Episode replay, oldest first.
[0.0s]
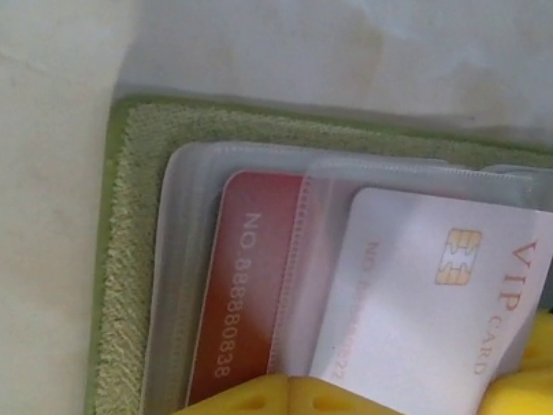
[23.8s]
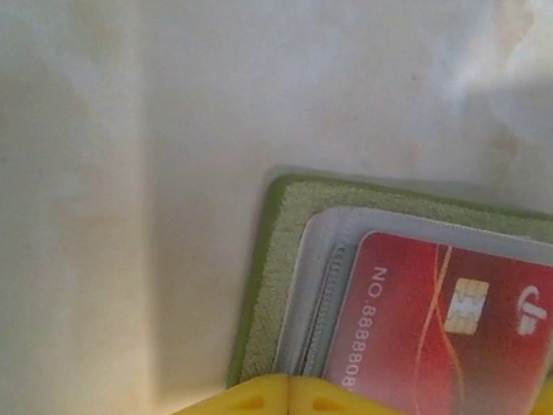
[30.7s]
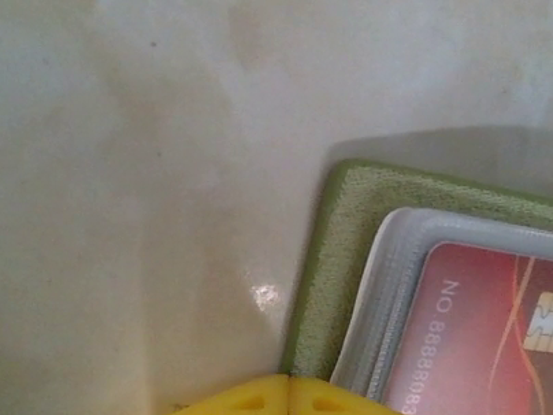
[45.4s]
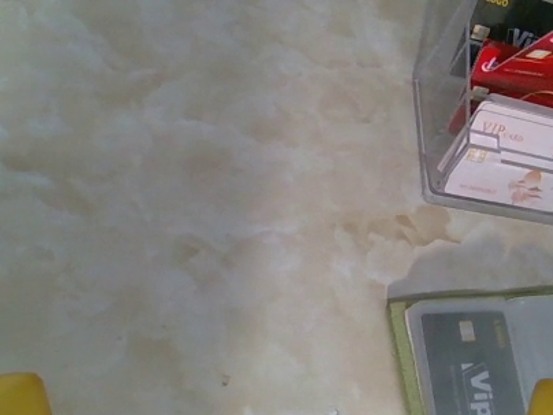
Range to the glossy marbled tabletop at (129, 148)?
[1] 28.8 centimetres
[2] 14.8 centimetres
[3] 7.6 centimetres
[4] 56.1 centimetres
1
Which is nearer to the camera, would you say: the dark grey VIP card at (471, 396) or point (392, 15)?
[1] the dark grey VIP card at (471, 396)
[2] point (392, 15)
1
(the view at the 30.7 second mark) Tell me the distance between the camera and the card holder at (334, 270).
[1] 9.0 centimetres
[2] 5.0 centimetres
1
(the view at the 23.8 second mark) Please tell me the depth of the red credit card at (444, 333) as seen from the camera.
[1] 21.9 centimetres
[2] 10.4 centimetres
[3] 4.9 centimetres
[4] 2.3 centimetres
2
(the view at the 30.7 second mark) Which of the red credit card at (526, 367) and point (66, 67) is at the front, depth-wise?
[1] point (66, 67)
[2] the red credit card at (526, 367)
1
